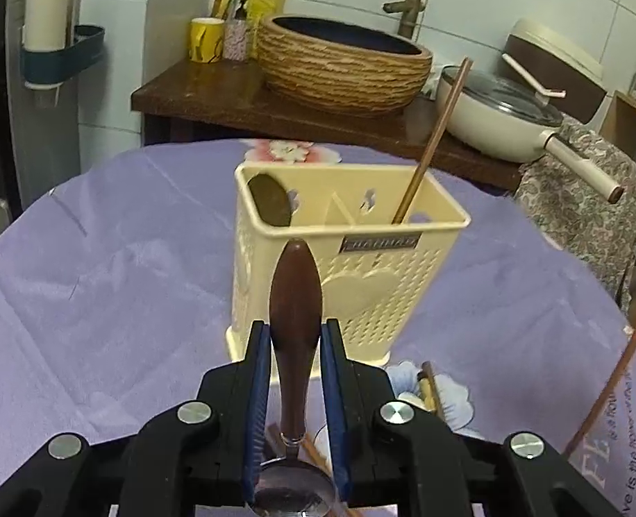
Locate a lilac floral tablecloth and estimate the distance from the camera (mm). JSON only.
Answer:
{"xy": [76, 282], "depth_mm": 341}

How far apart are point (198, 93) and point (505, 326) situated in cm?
67.9

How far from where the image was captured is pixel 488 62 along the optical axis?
1057 millimetres

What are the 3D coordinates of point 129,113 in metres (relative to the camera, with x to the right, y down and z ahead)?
(-0.405, -0.307, 0.812)

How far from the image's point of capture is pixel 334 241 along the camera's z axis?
0.233m

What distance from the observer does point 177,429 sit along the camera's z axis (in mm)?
73

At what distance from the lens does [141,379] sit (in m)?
0.291

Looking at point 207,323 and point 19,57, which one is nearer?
point 207,323

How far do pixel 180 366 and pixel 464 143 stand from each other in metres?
0.714

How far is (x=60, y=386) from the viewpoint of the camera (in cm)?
26.4

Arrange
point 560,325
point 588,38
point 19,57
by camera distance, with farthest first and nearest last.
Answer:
point 588,38
point 19,57
point 560,325

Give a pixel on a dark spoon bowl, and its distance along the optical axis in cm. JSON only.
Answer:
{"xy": [269, 199], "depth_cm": 26.8}

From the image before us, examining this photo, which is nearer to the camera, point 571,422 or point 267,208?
point 267,208

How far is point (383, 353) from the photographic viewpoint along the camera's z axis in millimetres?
349

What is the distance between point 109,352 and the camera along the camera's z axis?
0.299 meters

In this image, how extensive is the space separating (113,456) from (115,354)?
262 mm

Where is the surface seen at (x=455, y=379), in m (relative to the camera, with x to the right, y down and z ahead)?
(0.122, 0.109, 0.354)

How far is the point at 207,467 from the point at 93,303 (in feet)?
1.023

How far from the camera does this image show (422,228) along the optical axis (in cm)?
25.0
